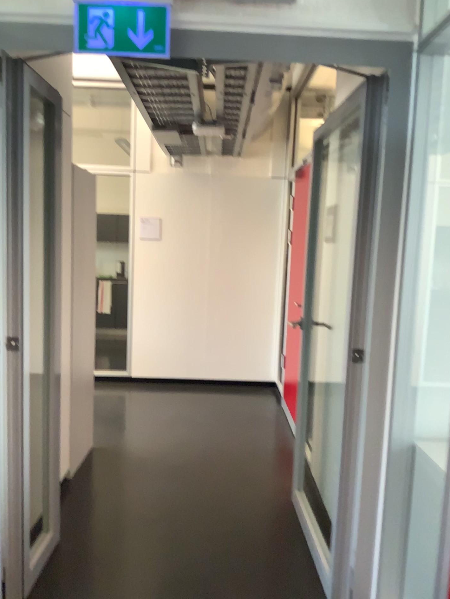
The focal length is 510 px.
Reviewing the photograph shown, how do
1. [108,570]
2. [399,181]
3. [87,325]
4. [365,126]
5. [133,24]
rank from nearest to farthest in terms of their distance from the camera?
[133,24], [399,181], [365,126], [108,570], [87,325]

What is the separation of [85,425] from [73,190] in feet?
5.19

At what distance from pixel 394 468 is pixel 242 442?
2.03 meters

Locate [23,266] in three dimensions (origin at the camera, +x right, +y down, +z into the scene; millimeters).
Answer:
(-760, -124, 1911)

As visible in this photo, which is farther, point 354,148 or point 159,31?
point 354,148

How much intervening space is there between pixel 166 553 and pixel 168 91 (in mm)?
2303

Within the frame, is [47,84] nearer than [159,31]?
No

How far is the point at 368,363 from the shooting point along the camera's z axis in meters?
1.86

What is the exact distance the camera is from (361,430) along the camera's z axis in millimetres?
1911

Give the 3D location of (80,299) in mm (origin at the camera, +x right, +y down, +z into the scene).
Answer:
(-889, 3, 3120)

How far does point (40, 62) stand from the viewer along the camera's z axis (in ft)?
6.08

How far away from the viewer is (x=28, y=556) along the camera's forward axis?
211 cm

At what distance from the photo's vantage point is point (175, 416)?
4281mm

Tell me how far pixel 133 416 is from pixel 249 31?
326 cm

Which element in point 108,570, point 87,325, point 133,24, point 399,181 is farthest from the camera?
point 87,325

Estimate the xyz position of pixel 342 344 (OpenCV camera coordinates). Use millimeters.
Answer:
(532, 207, 2298)

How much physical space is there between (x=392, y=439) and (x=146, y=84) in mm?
1971

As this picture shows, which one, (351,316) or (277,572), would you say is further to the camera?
(277,572)

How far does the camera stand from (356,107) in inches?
79.4

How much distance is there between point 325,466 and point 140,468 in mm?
1342

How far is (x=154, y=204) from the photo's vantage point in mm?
4988

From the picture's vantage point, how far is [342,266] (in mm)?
2535

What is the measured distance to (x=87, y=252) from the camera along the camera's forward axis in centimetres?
325
